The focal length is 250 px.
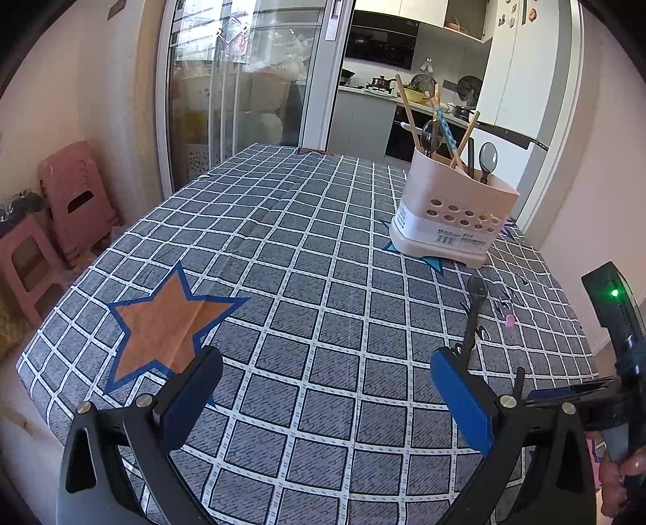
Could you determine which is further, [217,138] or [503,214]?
[217,138]

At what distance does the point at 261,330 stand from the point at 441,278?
0.743ft

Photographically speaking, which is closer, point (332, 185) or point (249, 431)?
point (249, 431)

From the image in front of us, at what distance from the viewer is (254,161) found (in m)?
0.521

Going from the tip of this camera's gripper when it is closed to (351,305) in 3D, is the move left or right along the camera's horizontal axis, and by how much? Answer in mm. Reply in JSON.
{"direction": "right", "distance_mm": 25}

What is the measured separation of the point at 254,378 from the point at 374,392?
0.093 metres

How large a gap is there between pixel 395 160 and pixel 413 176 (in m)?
1.843

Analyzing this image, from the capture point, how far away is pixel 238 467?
12.0 cm

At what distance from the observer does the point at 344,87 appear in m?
1.563

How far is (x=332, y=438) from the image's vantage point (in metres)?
0.147

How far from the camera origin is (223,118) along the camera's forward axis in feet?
2.086

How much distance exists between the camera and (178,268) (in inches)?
9.48

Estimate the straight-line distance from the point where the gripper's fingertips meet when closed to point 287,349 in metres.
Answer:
0.076

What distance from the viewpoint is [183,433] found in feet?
0.202

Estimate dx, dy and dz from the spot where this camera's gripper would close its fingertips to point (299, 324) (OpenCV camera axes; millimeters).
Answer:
(-23, 8, 85)

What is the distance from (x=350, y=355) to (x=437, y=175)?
0.211 metres

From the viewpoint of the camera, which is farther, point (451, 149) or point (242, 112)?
point (242, 112)

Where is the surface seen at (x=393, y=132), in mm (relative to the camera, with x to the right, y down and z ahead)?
(535, -1145, 1699)

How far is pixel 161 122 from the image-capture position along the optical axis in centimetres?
67.8

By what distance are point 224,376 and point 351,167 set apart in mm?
531

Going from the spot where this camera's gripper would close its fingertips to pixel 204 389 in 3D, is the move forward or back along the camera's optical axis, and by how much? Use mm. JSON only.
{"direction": "back", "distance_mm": 49}

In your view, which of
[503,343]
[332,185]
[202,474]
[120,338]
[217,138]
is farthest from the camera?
[217,138]

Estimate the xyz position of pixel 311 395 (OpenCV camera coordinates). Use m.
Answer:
(-0.011, 0.088, 0.169)

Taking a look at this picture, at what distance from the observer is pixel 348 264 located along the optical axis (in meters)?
0.285

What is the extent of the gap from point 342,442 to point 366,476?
0.031m

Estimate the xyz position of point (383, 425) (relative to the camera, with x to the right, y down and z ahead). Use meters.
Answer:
(0.043, 0.110, 0.157)

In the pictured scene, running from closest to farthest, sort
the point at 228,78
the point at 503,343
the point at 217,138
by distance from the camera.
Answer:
the point at 503,343 → the point at 228,78 → the point at 217,138
